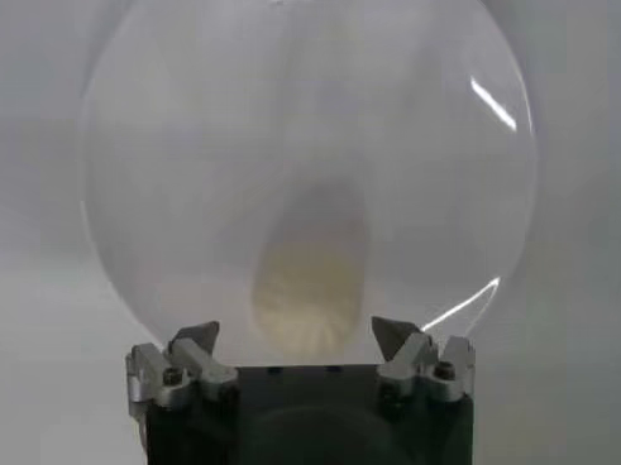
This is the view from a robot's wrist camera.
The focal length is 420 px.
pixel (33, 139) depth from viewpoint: 0.27 m
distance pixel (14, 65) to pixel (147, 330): 0.20 m
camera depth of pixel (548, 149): 0.34 m
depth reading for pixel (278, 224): 0.30 m
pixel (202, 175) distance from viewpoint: 0.29 m
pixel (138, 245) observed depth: 0.28 m
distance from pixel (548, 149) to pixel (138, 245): 0.32 m
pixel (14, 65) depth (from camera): 0.27 m
